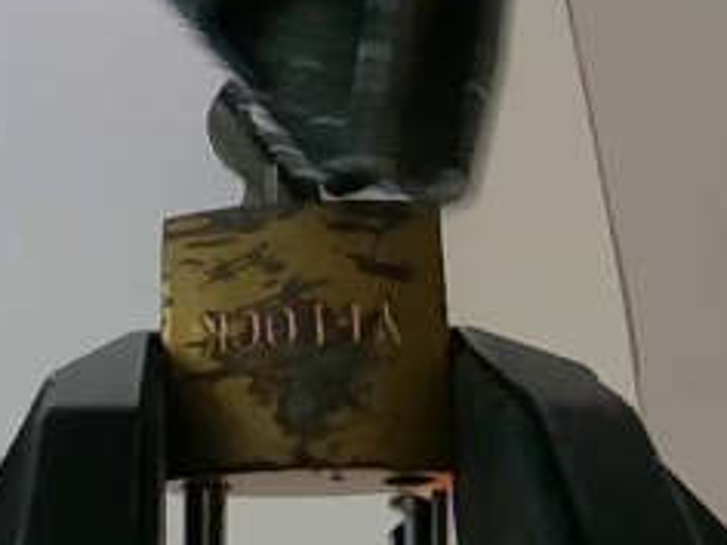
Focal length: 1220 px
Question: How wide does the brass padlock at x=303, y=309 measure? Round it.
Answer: 2 centimetres

